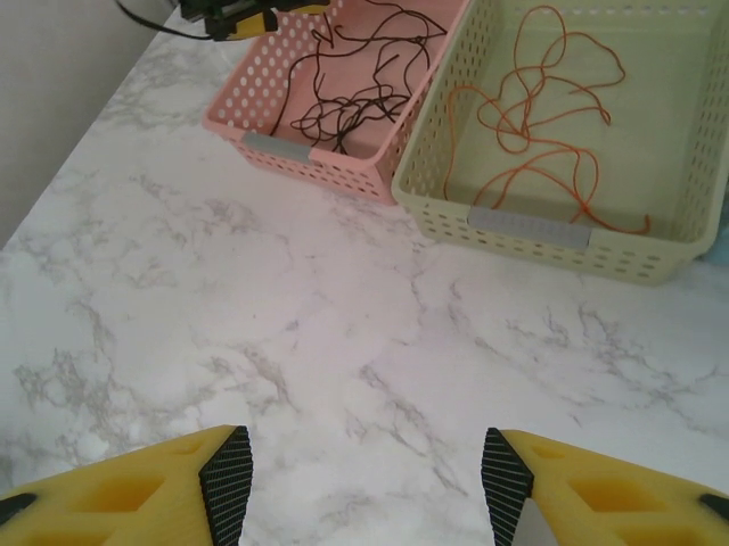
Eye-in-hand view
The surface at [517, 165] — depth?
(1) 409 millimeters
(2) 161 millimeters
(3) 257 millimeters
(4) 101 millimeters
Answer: (1)
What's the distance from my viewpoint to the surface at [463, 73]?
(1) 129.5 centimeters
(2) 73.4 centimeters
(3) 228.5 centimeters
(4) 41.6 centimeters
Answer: (4)
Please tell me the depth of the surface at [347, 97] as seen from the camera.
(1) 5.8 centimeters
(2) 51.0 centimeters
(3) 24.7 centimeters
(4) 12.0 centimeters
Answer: (2)
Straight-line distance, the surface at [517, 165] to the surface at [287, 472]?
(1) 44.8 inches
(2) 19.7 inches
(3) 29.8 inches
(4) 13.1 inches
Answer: (4)
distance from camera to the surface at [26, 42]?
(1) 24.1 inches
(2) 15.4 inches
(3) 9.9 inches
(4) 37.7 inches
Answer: (1)
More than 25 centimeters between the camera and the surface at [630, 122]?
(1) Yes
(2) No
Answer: (1)
